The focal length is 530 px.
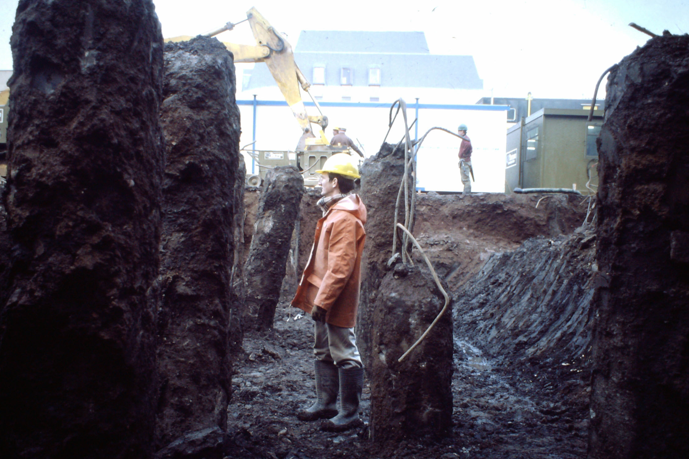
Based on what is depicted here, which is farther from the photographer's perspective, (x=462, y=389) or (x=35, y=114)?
(x=462, y=389)

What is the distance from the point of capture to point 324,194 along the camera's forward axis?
163 inches

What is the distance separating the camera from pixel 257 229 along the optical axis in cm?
727

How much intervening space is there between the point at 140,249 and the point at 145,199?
181 mm

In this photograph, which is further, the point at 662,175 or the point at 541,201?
the point at 541,201

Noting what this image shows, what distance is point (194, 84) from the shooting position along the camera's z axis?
3.15 m

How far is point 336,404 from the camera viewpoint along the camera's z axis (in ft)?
13.7

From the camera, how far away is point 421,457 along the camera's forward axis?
9.74ft

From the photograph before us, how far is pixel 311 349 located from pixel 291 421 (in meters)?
2.75

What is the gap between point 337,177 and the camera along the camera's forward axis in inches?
160

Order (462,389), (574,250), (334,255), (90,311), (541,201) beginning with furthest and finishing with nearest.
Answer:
(541,201)
(574,250)
(462,389)
(334,255)
(90,311)

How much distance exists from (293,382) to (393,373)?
2.16m

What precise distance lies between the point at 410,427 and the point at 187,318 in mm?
1467

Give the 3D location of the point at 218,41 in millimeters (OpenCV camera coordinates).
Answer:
(-807, -1207, 3416)

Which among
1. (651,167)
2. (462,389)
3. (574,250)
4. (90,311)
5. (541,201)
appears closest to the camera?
(90,311)

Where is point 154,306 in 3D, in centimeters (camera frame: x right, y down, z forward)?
(-72, 29, 203)

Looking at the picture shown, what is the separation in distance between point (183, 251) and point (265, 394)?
81.5 inches

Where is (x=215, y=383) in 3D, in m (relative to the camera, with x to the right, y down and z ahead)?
(-0.75, 0.89, 3.08)

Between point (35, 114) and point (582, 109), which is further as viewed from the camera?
point (582, 109)

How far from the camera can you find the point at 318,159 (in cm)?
1403

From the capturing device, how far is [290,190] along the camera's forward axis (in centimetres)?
735

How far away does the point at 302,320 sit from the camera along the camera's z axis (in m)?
8.62

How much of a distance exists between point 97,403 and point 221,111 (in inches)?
76.0
